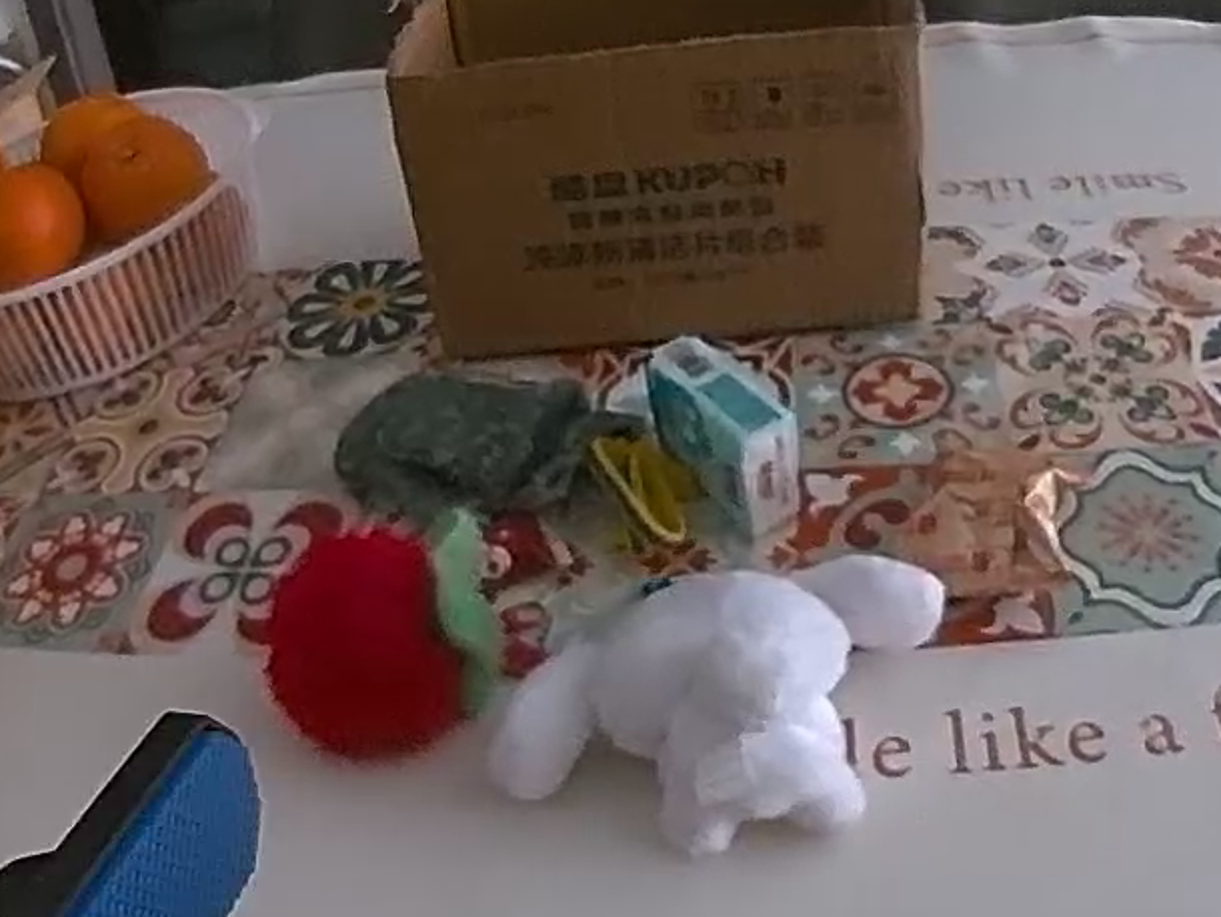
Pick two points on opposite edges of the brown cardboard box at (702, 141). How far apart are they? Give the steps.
Real size ≈ 22.7 cm
Opposite edges: (403, 166), (919, 123)
Size in the image = √((919 - 403)² + (166 - 123)²) = 518 px
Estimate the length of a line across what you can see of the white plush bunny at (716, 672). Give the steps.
Real size ≈ 8.2 cm
Opposite edges: (705, 574), (735, 831)
Size in the image = √((735 - 705)² + (831 - 574)²) = 259 px
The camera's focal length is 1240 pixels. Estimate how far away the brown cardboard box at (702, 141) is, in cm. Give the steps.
Depth = focal length × real size / size in the image = 1240 × 22.7 / 518 = 54.3 cm
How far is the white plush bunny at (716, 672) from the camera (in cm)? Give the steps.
Depth = focal length × real size / size in the image = 1240 × 8.2 / 259 = 39.3 cm
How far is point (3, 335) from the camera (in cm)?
55.9
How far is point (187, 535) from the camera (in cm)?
50.6
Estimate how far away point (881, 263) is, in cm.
56.5
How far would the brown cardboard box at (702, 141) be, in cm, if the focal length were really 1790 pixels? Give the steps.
Depth = focal length × real size / size in the image = 1790 × 22.7 / 518 = 78.4 cm
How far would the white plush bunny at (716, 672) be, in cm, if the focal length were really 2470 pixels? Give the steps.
Depth = focal length × real size / size in the image = 2470 × 8.2 / 259 = 78.2 cm
